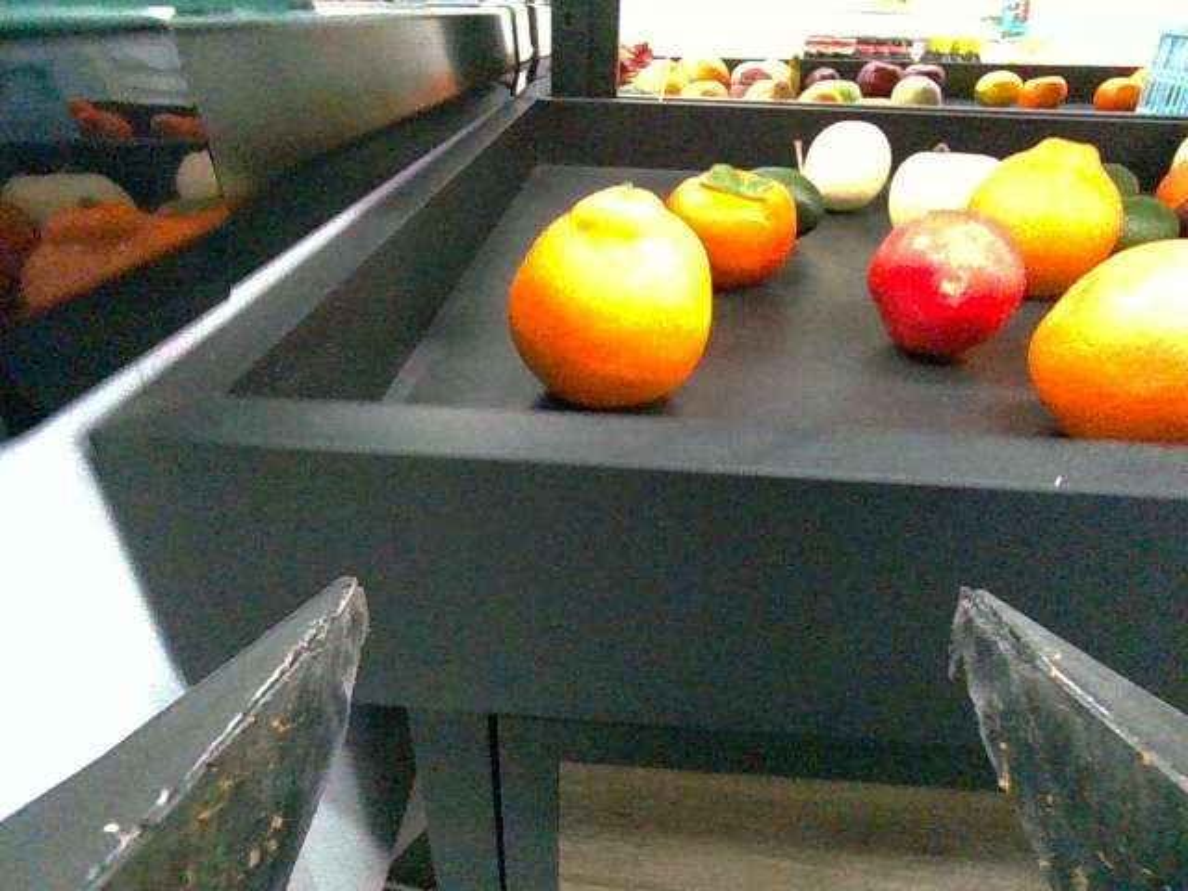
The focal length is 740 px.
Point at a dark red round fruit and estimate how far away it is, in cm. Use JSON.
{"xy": [949, 281], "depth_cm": 35.0}
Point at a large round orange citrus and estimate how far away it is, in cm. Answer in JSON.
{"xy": [613, 297], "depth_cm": 28.0}
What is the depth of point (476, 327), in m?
0.409
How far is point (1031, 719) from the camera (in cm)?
8.5
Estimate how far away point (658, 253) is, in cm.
28.8
